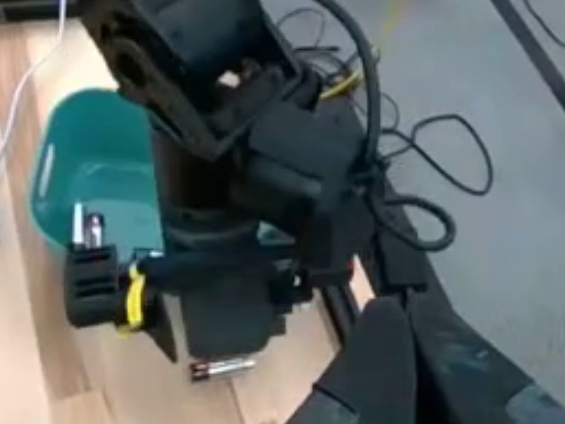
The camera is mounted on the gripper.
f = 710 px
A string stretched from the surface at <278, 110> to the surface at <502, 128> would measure 1745 mm.
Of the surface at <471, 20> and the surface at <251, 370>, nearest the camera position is the surface at <251, 370>.
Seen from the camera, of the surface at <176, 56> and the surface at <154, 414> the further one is the surface at <154, 414>.
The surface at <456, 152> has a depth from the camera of 1902 mm.
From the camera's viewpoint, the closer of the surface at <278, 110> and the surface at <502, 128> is the surface at <278, 110>.
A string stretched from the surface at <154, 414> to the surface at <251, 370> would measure 80 mm.
